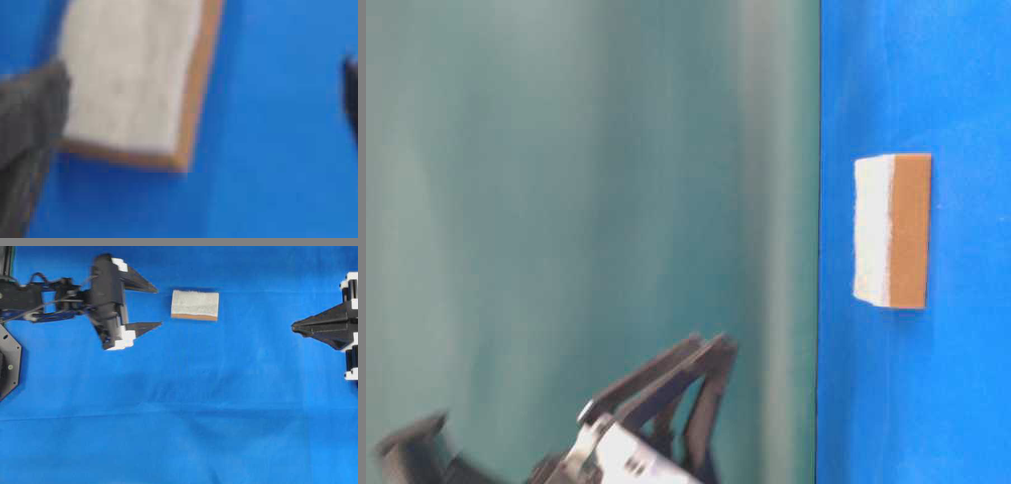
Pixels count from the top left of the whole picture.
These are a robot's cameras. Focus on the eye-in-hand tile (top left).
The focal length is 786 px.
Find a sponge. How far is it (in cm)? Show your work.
Pixel: (143, 42)
Edge pixels: (65, 15), (215, 45)
Span in the image = sqrt((215 - 65)**2 + (45 - 15)**2) = 153 px
Physical span ~ 5.9 cm
Distance = focal length * physical span / span in the image = 786 * 5.9 / 153 = 30.3 cm
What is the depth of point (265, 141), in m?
0.303
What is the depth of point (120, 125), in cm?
27.7
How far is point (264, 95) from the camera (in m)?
0.311
